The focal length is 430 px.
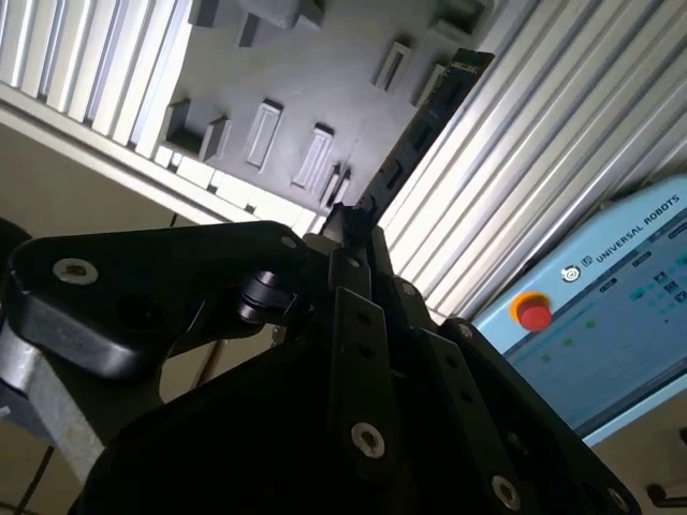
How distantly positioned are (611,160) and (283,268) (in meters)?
0.375

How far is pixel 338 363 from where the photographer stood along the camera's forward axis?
0.247 ft

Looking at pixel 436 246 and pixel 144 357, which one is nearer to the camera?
pixel 144 357

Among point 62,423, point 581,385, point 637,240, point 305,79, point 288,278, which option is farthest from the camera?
point 581,385

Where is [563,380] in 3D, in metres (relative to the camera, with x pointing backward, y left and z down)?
(-0.441, -0.231, 0.129)

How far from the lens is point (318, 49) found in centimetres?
33.3

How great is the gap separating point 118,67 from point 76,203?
143 mm

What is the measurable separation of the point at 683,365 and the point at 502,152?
0.296m

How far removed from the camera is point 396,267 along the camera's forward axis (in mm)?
427

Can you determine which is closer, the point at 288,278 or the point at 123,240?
the point at 123,240

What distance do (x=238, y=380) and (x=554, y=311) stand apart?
0.395 meters

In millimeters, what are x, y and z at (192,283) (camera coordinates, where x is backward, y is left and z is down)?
(-84, 30, 5)

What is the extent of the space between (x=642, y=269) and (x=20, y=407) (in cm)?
45.3

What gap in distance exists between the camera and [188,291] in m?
0.082

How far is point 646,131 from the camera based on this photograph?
358 millimetres

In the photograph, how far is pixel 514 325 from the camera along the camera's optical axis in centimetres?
41.1

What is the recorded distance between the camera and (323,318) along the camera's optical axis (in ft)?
0.304

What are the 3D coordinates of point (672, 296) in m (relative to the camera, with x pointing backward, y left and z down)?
(-0.395, -0.310, 0.038)

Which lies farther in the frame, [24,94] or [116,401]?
[24,94]

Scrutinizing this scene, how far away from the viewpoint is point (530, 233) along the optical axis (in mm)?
403

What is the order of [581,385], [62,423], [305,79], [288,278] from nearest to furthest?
[62,423]
[288,278]
[305,79]
[581,385]

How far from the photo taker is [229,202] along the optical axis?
0.402m
